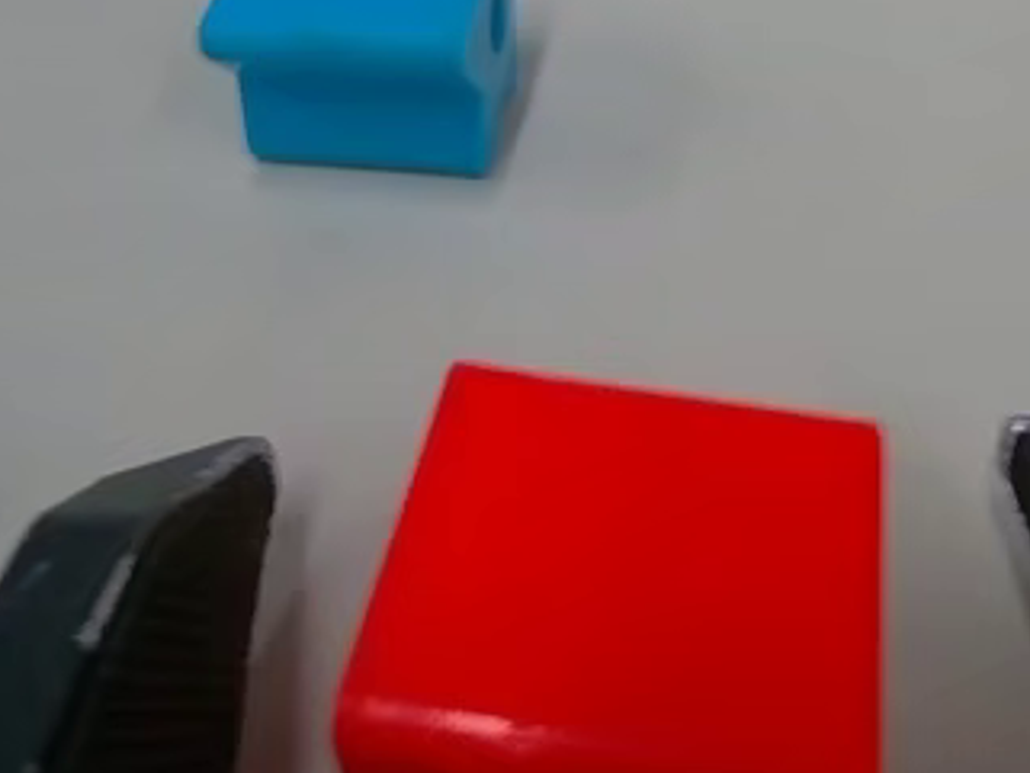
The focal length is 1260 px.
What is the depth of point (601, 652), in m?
0.072
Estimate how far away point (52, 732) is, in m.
0.063
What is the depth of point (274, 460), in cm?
11.3
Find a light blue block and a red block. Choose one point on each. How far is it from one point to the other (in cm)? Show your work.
Light blue block: at (364, 14), depth ≈ 12.9 cm
Red block: at (604, 729), depth ≈ 6.9 cm
Difference across the image ≈ 6.0 cm
Depth difference = 12.9 − 6.9 = 6.0 cm
Straight-line distance = √(difference across the image² + depth difference²) = √(6.0² + 6.0²) = 8.5 cm
